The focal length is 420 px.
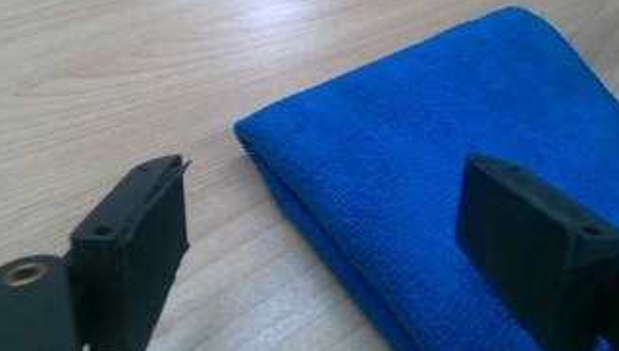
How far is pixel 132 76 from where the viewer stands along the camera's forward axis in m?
0.185

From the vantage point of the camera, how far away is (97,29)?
20.0 centimetres

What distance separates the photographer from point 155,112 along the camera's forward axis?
0.175 m

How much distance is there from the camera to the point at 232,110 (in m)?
0.180

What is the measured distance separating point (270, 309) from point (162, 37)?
0.144 meters

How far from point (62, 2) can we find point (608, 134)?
0.264 metres

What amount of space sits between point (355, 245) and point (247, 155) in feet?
0.238

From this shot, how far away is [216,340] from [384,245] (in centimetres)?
6.1

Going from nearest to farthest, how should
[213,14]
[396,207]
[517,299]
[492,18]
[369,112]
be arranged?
[517,299]
[396,207]
[369,112]
[492,18]
[213,14]

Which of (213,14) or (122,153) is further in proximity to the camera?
(213,14)

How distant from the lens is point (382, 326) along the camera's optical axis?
133 millimetres

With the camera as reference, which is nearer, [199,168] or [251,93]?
[199,168]

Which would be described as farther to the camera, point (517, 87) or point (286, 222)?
point (517, 87)

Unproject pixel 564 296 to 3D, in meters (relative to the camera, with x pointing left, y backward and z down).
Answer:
(-0.039, -0.069, 0.019)

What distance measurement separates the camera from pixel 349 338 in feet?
0.440

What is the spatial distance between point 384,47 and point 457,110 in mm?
67

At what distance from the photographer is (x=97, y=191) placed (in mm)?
151

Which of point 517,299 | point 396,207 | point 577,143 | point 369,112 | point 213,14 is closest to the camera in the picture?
point 517,299

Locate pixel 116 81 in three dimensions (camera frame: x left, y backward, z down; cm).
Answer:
(8.8, -18.2, -4.3)

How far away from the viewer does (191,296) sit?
0.442 feet

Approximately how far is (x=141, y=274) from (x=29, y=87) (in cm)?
15.1

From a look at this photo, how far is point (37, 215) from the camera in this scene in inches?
5.65

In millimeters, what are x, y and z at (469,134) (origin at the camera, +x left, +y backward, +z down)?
(-59, -158, -15)
